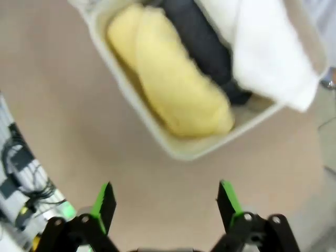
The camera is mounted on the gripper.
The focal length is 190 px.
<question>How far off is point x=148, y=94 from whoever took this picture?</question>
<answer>26.3cm.</answer>
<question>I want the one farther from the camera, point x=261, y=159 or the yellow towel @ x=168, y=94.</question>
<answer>Point x=261, y=159.</answer>
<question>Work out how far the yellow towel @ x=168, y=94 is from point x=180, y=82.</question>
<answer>2.2cm.</answer>
